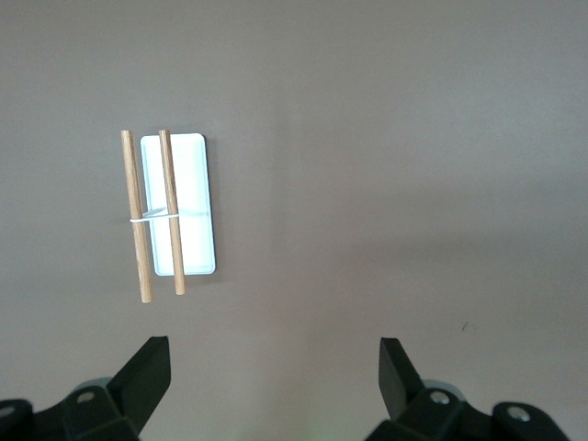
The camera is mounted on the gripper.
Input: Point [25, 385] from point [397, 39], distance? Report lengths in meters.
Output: I get 0.910 meters.
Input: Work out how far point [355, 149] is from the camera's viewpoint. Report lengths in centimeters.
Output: The depth is 59.7 centimeters.
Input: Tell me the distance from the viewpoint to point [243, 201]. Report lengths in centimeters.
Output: About 61.2 centimeters.
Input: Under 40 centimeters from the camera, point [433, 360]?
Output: no
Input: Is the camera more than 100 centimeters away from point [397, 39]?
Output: no
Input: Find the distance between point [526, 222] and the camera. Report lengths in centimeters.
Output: 61.7 centimeters, roughly.
